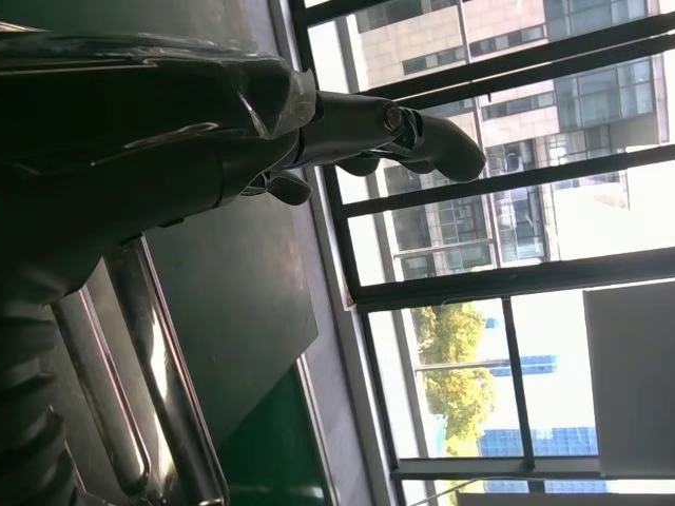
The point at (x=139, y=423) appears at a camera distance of 11.3 in.
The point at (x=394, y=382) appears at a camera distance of 122.1 in.
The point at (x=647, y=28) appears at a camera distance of 89.5 in.
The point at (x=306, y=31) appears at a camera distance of 113.5 in.
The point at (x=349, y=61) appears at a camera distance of 112.9 in.
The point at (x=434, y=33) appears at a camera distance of 104.9 in.
